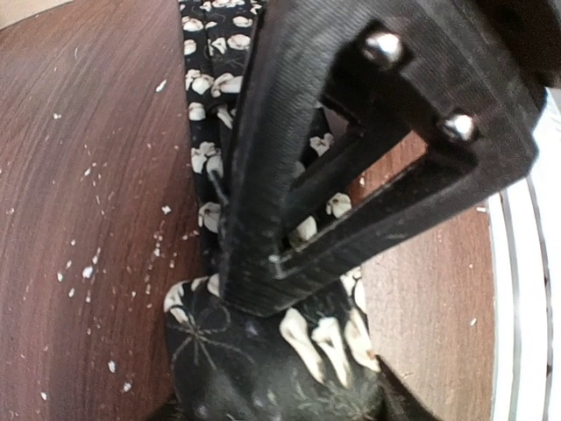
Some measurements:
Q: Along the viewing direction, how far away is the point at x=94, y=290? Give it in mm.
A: Somewhere near 101 mm.
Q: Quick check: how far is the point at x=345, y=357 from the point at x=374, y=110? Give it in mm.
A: My estimate is 78 mm.
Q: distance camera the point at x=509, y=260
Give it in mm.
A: Estimated at 123 mm.
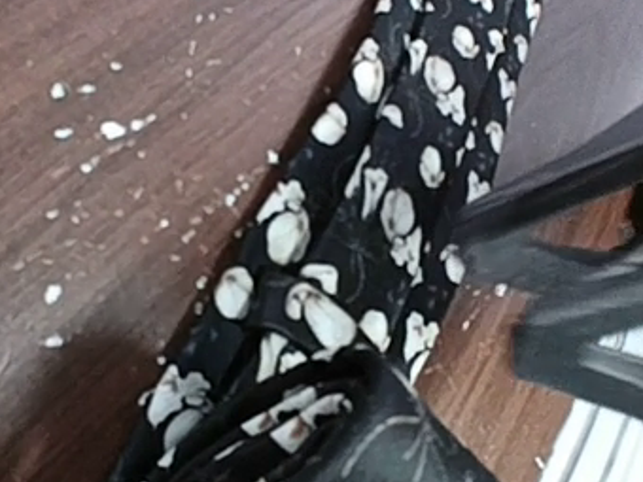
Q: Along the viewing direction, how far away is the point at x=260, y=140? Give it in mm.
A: Somewhere near 164 mm.
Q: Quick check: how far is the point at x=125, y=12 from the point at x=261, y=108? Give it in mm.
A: My estimate is 44 mm.
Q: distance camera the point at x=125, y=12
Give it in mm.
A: Estimated at 145 mm.
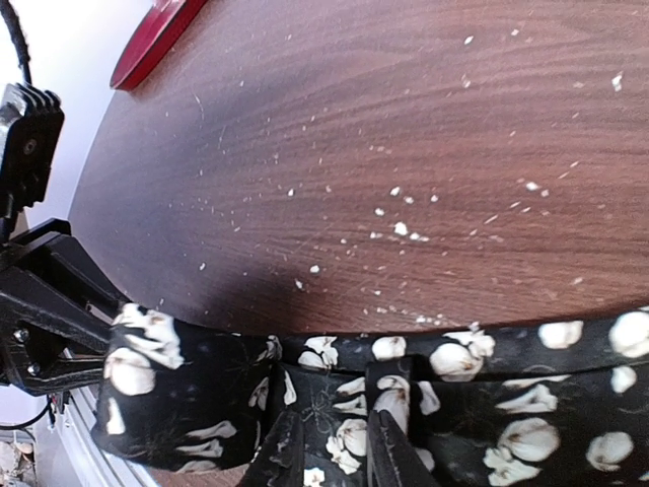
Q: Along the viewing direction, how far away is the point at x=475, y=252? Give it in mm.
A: Somewhere near 106 mm.
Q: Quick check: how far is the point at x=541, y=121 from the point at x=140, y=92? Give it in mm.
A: My estimate is 479 mm.
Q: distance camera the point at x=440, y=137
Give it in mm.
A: Estimated at 124 mm.
